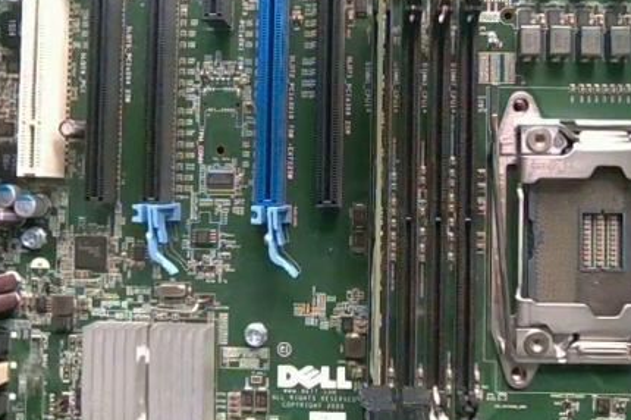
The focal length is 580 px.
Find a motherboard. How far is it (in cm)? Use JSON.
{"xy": [229, 140], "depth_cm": 21.0}
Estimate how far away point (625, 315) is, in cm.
19.8
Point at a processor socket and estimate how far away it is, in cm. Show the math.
Pixel: (602, 238)
Endpoints: (601, 363), (606, 122)
Size in the image = √((606 − 601)² + (363 − 122)²) = 241 px
True size ≈ 8.3 cm
Depth = focal length × true size ÷ size in the image = 580 × 8.3 ÷ 241 = 20.0 cm
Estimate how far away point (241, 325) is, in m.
0.207
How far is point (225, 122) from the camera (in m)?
0.210
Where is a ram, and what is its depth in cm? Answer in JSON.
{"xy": [383, 194], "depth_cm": 20.5}
